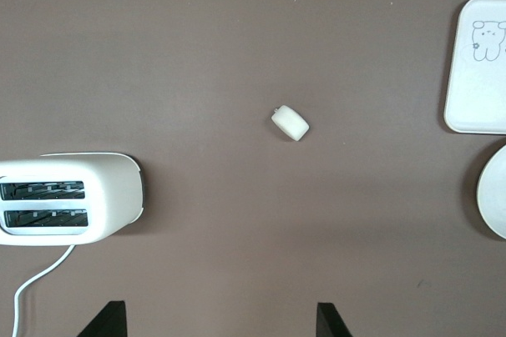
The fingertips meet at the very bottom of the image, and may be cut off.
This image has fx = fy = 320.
the toaster at [55, 199] alignment move from the gripper's centerline ... 26 centimeters to the left / 3 centimeters up
approach-axis distance from the fingertips to the toaster at [55, 199] ... 31 centimeters
the bun at [290, 123] along-axis offset from the fingertips ... 41 centimeters
the bun at [290, 123] side-to-side offset from the gripper axis ... 9 centimeters to the right
